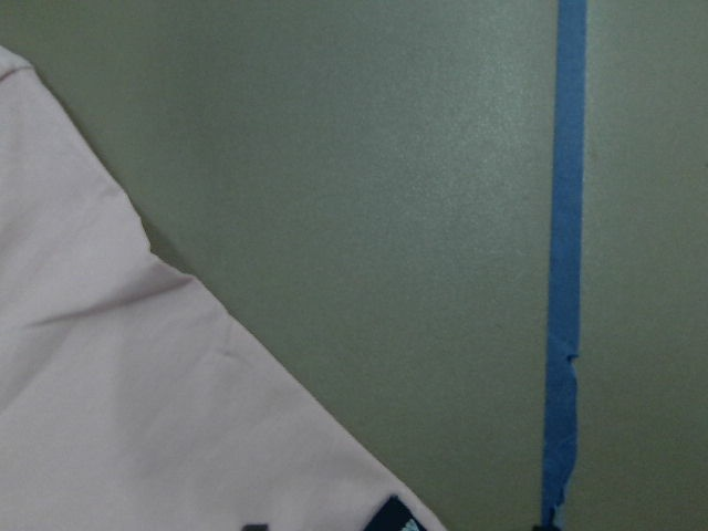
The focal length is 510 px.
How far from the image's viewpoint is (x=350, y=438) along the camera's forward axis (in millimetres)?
160

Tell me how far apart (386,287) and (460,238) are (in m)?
0.03

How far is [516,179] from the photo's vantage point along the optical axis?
0.572 ft

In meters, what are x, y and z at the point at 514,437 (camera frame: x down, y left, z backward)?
(0.054, -0.049, -0.158)

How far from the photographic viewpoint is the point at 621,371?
0.526ft

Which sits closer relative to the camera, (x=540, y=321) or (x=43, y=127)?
(x=540, y=321)

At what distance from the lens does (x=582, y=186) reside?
17.3 cm

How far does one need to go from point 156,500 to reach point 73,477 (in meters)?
0.03

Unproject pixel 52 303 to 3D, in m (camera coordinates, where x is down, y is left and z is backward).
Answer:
(0.014, 0.103, -0.174)

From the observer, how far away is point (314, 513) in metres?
0.16

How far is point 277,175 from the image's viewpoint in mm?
179

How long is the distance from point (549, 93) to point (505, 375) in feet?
0.33

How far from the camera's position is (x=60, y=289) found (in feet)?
0.57

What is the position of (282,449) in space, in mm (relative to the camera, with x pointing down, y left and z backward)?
(58, 23, -161)

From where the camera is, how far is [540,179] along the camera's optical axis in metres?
0.17

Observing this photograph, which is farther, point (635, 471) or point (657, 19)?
point (657, 19)

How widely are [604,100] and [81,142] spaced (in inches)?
7.35

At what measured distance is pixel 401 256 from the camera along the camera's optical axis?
0.17 metres

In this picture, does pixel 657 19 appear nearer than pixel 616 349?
No

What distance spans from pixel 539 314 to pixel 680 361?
0.149 feet

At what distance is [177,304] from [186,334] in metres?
0.01
